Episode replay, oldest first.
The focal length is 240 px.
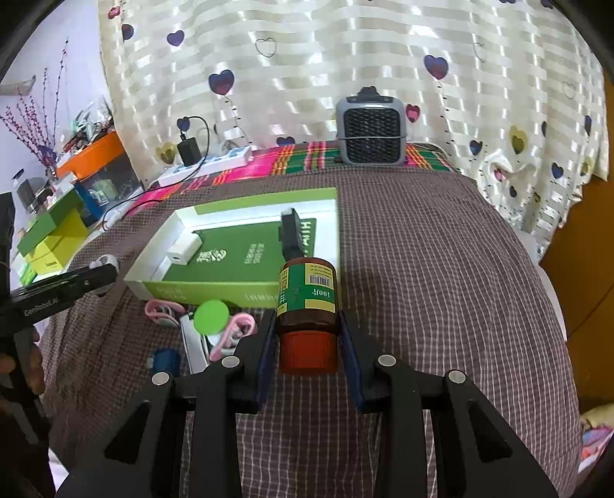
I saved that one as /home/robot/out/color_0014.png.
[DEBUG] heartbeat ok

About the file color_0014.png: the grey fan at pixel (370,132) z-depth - 331 mm.
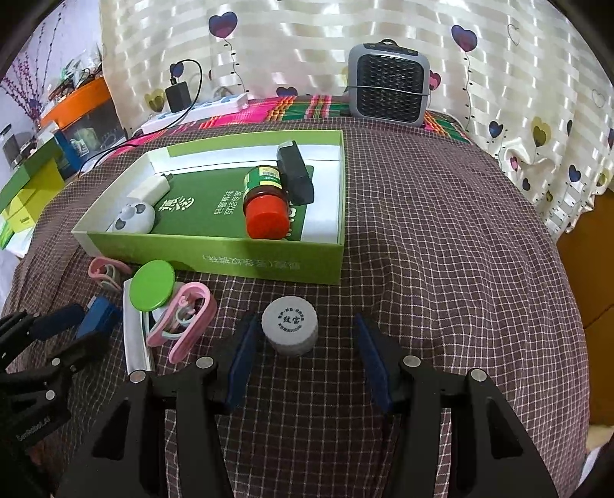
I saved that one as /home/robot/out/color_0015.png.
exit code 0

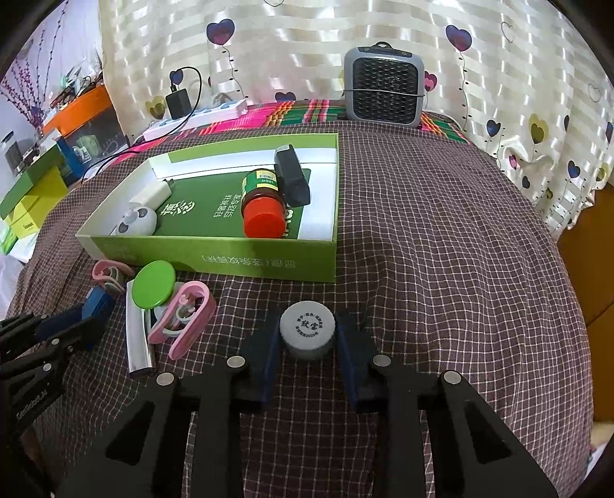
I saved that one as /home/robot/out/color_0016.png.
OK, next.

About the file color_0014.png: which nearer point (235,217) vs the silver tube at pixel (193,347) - The silver tube at pixel (193,347).
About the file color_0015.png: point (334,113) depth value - 342 mm.
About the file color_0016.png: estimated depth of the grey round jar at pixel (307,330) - 104 mm.
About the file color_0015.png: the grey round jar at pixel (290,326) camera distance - 104 mm.
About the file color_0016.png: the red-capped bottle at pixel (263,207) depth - 143 mm.
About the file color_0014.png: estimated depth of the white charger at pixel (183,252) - 255 mm.
